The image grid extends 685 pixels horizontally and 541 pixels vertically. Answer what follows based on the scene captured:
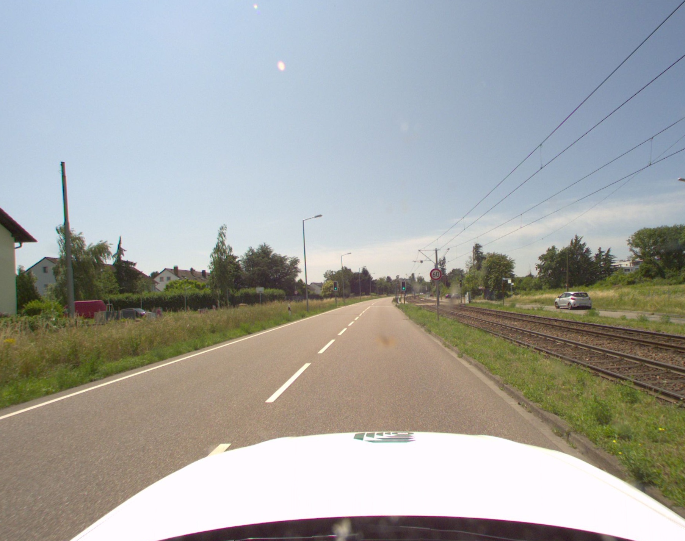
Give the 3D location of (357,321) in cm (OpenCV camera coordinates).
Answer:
(95, 290, 2120)

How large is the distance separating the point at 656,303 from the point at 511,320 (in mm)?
11940

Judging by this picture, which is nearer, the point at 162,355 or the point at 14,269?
the point at 162,355

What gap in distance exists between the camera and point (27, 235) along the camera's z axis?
27.9 m

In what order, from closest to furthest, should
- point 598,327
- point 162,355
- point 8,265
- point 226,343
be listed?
point 162,355
point 226,343
point 598,327
point 8,265

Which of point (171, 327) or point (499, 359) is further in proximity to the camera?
point (171, 327)

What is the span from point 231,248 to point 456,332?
146ft

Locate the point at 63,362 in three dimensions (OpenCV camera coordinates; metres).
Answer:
(-6.31, 2.11, 8.99)

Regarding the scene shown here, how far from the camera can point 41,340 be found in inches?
352

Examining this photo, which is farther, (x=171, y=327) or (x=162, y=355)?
(x=171, y=327)

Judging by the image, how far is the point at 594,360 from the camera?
8422 mm

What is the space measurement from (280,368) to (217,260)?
1760 inches

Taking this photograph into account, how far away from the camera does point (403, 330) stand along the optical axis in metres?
15.1

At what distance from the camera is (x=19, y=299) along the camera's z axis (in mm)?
28564

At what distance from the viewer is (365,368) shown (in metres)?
7.30

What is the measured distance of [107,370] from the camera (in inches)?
320

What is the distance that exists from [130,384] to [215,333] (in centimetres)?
903

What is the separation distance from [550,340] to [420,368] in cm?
732

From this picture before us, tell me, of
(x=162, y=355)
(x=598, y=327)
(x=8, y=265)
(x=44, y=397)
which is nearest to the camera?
(x=44, y=397)

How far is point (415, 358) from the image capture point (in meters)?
8.20

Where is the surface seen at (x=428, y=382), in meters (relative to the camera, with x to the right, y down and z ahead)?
(1.43, 1.83, 5.85)

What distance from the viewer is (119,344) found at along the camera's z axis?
10.7 metres

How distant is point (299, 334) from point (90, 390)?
27.7ft
